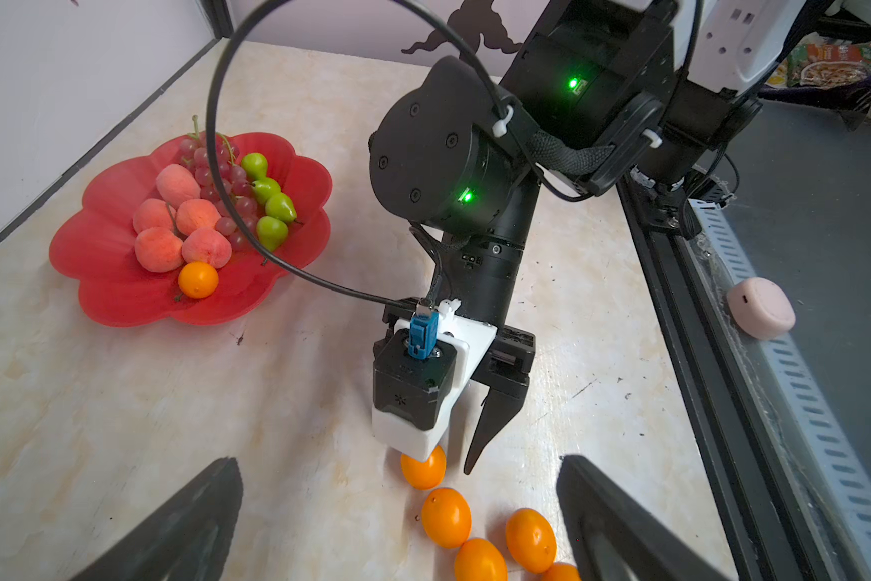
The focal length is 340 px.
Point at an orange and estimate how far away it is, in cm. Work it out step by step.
Location: (446, 514)
Edges: (421, 518), (470, 518)
Size in pixels = 470 − 421 = 49 px
Physical size ≈ 3.3 cm
Depth = focal length × physical size / size in pixels = 340 × 3.3 / 49 = 22.9 cm
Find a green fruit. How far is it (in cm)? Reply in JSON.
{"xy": [273, 230], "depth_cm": 35.2}
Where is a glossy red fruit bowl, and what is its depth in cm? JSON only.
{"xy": [126, 295], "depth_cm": 30.1}
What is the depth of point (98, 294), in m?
0.282
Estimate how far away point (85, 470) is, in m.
0.249
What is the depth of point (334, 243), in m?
0.383
